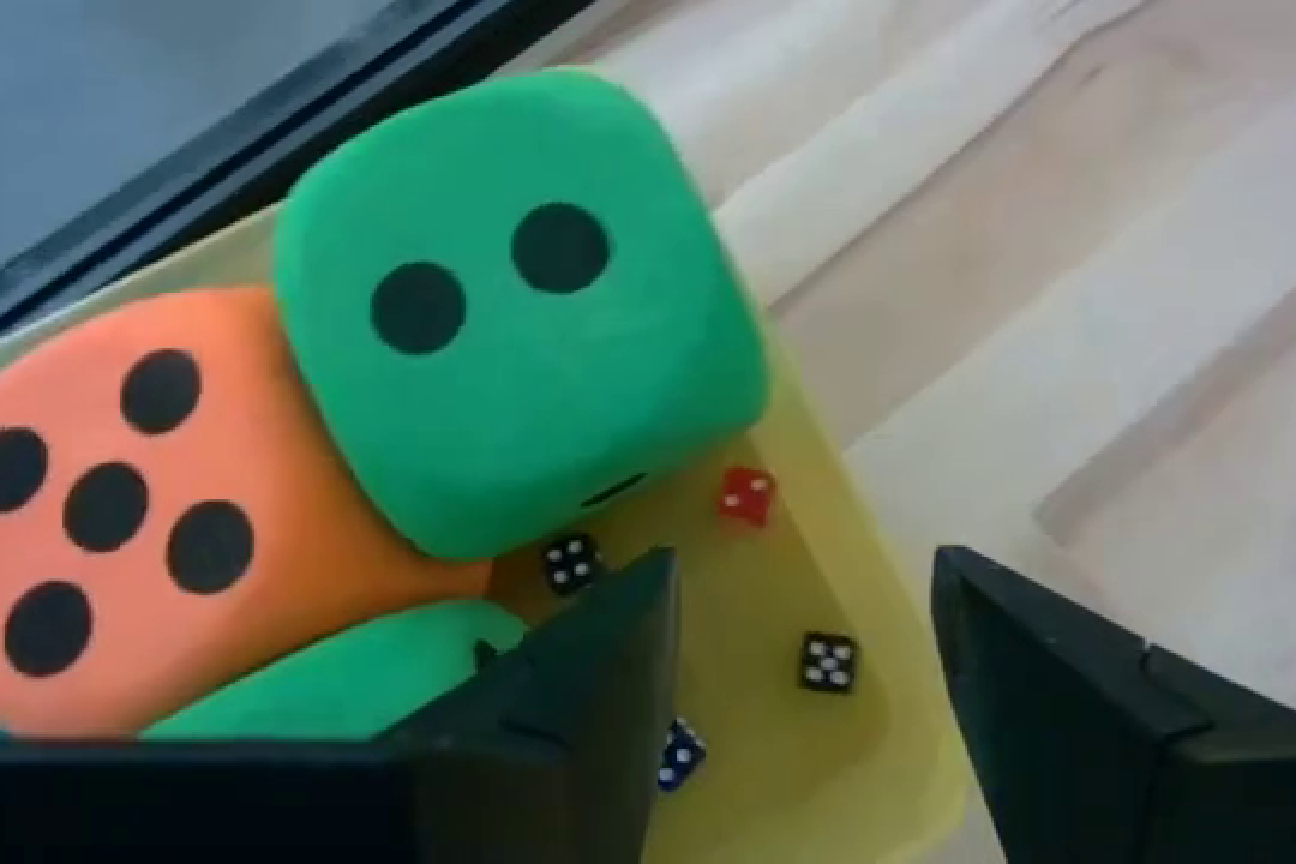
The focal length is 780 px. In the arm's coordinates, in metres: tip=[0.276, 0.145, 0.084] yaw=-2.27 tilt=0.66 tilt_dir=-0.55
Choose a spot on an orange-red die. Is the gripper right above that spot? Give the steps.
Orange-red die: at (121, 490)
Spot straight below the gripper: (825, 624)
Offset right in the image ≈ -0.128 m
Offset up in the image ≈ 0.019 m
Image right, in the arm's axes = (cos(yaw), sin(yaw)) = (cos(-2.27), sin(-2.27)) = (-0.644, -0.765)
Image up, in the arm's axes = (-sin(yaw), cos(yaw)) = (0.765, -0.644)
Move = offset right × image right + offset up × image up = -0.128 × (-0.644, -0.765) + 0.019 × (0.765, -0.644) = (0.097, 0.086) m
New position = tip + move = (0.276, 0.145) + (0.097, 0.086) = (0.373, 0.231) m
Length of the move = √(0.097² + 0.086²) = 0.130 m
Lined up (within 0.02 m)? 0.130 ≥ 0.02, so no
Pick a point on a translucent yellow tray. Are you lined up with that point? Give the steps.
Translucent yellow tray: at (898, 706)
Spot straight below the gripper: (825, 624)
Offset right in the image ≈ 0.017 m
Offset up in the image ≈ -0.021 m
Image right, in the arm's axes = (cos(yaw), sin(yaw)) = (cos(-2.27), sin(-2.27)) = (-0.644, -0.765)
Image up, in the arm's axes = (-sin(yaw), cos(yaw)) = (0.765, -0.644)
Move = offset right × image right + offset up × image up = 0.017 × (-0.644, -0.765) + (-0.021) × (0.765, -0.644) = (-0.027, 0.001) m
New position = tip + move = (0.276, 0.145) + (-0.027, 0.001) = (0.249, 0.146) m
Length of the move = √((-0.027)² + 0.001²) = 0.027 m
Lined up (within 0.02 m)? 0.027 ≥ 0.02, so no
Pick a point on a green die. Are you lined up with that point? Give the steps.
Green die: at (519, 303)
Spot straight below the gripper: (825, 624)
Offset right in the image ≈ -0.051 m
Offset up in the image ≈ 0.050 m
Image right, in the arm's axes = (cos(yaw), sin(yaw)) = (cos(-2.27), sin(-2.27)) = (-0.644, -0.765)
Image up, in the arm's axes = (-sin(yaw), cos(yaw)) = (0.765, -0.644)
Move = offset right × image right + offset up × image up = -0.051 × (-0.644, -0.765) + 0.050 × (0.765, -0.644) = (0.071, 0.007) m
New position = tip + move = (0.276, 0.145) + (0.071, 0.007) = (0.347, 0.152) m
Length of the move = √(0.071² + 0.007²) = 0.071 m
Lined up (within 0.02 m)? 0.071 ≥ 0.02, so no
